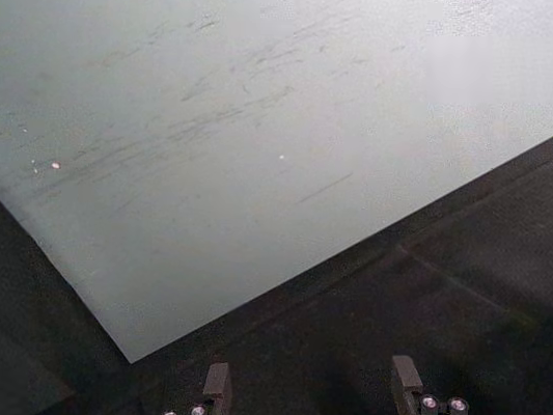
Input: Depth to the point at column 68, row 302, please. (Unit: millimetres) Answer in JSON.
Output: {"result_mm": 621}
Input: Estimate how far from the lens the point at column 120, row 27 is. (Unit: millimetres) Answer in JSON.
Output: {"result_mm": 577}
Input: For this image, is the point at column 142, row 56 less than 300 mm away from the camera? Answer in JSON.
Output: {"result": false}
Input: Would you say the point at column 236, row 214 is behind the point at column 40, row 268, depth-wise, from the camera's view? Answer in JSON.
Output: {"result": true}
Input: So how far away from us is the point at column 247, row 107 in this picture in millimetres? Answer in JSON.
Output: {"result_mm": 665}
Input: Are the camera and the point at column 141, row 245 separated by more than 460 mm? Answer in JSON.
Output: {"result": true}
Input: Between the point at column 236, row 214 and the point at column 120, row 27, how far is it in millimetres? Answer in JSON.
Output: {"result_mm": 327}
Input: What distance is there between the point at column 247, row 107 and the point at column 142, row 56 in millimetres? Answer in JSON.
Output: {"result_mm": 170}
